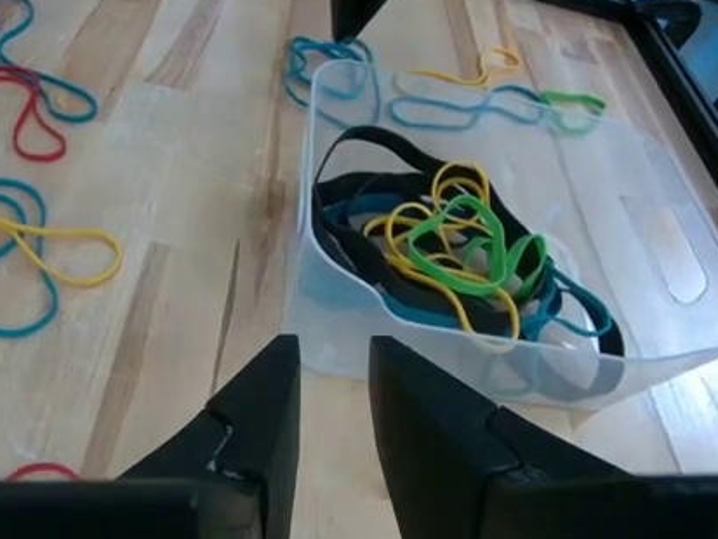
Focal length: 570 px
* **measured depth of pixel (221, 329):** 260 mm
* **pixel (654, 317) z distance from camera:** 361 mm
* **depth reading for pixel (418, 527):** 84 mm
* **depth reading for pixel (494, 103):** 458 mm
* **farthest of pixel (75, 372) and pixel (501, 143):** Pixel (501, 143)
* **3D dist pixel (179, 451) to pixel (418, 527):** 40 mm
